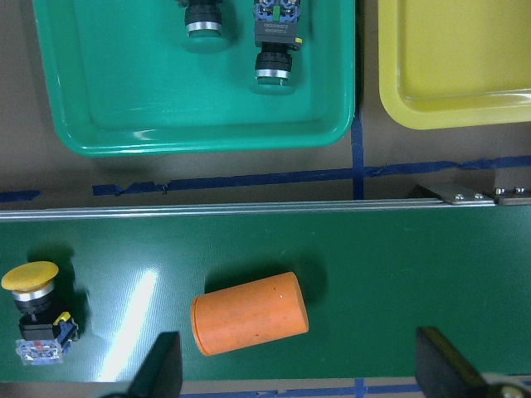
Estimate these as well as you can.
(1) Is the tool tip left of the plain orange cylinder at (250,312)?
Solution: No
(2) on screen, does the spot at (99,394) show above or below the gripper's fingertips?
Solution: Below
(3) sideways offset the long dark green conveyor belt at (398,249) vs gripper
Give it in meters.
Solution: 0.089 to the right
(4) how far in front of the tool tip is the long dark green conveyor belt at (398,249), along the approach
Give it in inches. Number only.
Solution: 5.5
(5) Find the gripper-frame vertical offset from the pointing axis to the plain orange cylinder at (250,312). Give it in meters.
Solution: 0.038 down
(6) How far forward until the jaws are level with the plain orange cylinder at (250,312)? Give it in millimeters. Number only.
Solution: 117
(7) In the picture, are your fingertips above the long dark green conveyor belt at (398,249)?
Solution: No
